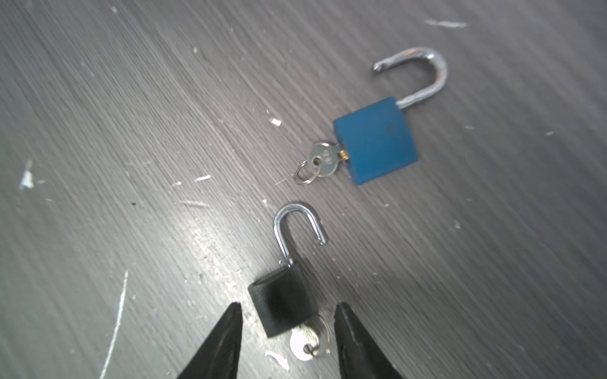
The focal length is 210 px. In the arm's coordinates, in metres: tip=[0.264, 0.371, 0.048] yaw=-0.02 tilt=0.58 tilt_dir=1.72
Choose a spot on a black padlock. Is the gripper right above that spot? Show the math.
Black padlock: at (282, 305)
Spot straight below the gripper: (291, 294)
Error right in the picture: about -0.005 m
Error up in the picture: about -0.005 m
Picture right, in the arm's axes = (cos(yaw), sin(yaw)) = (cos(-0.02), sin(-0.02)) = (1.000, -0.020)
Picture up, in the arm's axes = (-sin(yaw), cos(yaw)) = (0.020, 1.000)
Move = error right * picture right + error up * picture up = -0.005 * (1.000, -0.020) + (-0.005) * (0.020, 1.000) = (-0.005, -0.005) m
Target = tip + move = (0.264, 0.371) + (-0.005, -0.005) = (0.259, 0.366) m
Distance to move = sqrt((-0.005)^2 + (-0.005)^2) = 0.007 m
Lined up (within 0.02 m)? 0.007 < 0.02, so yes
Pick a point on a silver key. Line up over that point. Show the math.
Silver key: at (305, 344)
Spot straight below the gripper: (291, 294)
Error right in the picture: about 0.008 m
Error up in the picture: about -0.030 m
Picture right, in the arm's axes = (cos(yaw), sin(yaw)) = (cos(-0.02), sin(-0.02)) = (1.000, -0.020)
Picture up, in the arm's axes = (-sin(yaw), cos(yaw)) = (0.020, 1.000)
Move = error right * picture right + error up * picture up = 0.008 * (1.000, -0.020) + (-0.030) * (0.020, 1.000) = (0.007, -0.030) m
Target = tip + move = (0.264, 0.371) + (0.007, -0.030) = (0.271, 0.341) m
Distance to move = sqrt(0.007^2 + (-0.030)^2) = 0.031 m
Lined up before the move (within 0.02 m)? 0.031 >= 0.02, so no
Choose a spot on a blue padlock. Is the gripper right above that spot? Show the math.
Blue padlock: at (374, 144)
Spot straight below the gripper: (291, 294)
Error right in the picture: about 0.046 m
Error up in the picture: about 0.076 m
Picture right, in the arm's axes = (cos(yaw), sin(yaw)) = (cos(-0.02), sin(-0.02)) = (1.000, -0.020)
Picture up, in the arm's axes = (-sin(yaw), cos(yaw)) = (0.020, 1.000)
Move = error right * picture right + error up * picture up = 0.046 * (1.000, -0.020) + 0.076 * (0.020, 1.000) = (0.048, 0.075) m
Target = tip + move = (0.264, 0.371) + (0.048, 0.075) = (0.312, 0.446) m
Distance to move = sqrt(0.048^2 + 0.075^2) = 0.089 m
Lined up (within 0.02 m)? 0.089 >= 0.02, so no
